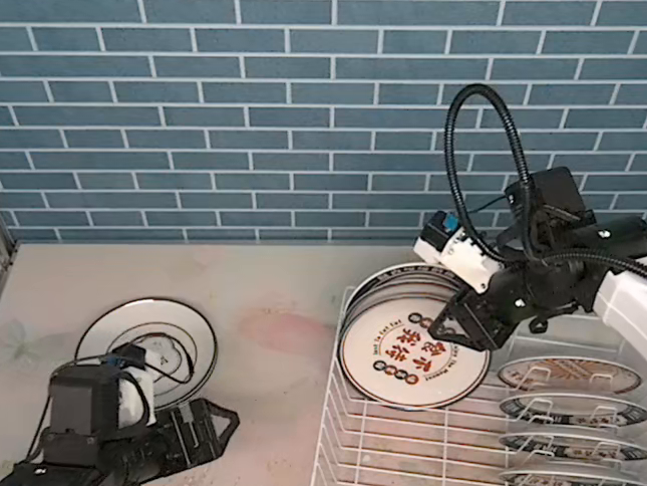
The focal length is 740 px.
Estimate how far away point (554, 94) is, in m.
1.06
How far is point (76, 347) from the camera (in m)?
1.05
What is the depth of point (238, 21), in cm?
96.6
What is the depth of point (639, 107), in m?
1.07
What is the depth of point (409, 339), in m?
0.96
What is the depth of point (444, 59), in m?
1.01
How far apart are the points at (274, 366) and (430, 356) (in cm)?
24.1
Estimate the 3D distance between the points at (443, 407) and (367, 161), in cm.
40.0
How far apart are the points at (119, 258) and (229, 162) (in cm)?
25.3
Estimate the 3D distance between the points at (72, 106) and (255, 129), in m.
0.26
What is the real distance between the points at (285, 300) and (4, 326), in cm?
43.1
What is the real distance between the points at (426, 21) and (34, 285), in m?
0.72
